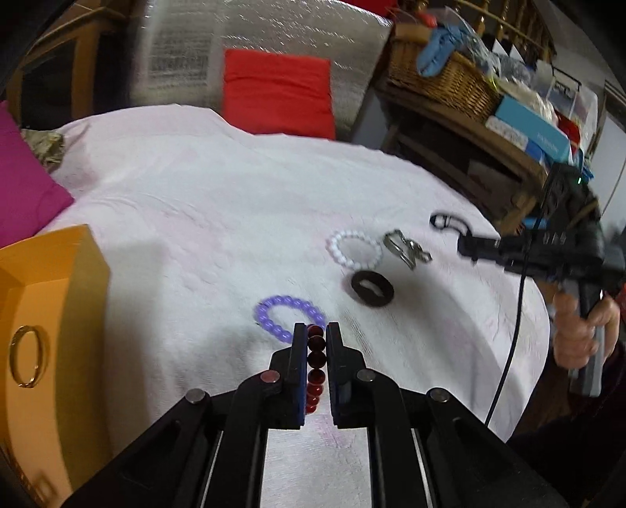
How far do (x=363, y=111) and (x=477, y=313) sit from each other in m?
1.098

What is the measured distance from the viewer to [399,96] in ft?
2.475

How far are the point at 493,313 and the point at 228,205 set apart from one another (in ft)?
1.362

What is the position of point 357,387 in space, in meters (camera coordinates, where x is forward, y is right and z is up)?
(0.075, 0.016, -0.041)

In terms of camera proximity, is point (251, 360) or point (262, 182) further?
point (262, 182)

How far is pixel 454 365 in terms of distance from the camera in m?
0.208

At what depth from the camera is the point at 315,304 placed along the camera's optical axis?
0.742 feet

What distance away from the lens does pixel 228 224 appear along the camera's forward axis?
268 mm

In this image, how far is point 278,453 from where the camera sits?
0.126 meters

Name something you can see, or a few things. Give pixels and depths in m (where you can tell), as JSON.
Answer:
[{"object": "silver watch", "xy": [407, 245], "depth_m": 0.323}, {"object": "red cushion", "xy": [277, 93], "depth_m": 0.640}, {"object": "white bead bracelet", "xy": [354, 250]}, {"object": "purple bead bracelet", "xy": [287, 317]}, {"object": "wicker basket", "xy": [449, 74]}, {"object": "gold bangle", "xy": [29, 356]}]

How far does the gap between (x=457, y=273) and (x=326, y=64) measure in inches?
36.71

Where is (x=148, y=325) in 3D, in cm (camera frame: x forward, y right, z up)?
(16.1, -13.5, -4.8)

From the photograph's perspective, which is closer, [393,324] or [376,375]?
[376,375]

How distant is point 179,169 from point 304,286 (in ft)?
1.048

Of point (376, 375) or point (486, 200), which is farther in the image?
point (486, 200)

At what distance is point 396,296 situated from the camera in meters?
0.257

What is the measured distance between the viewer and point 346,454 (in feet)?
0.441

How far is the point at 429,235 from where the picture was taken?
0.362 metres
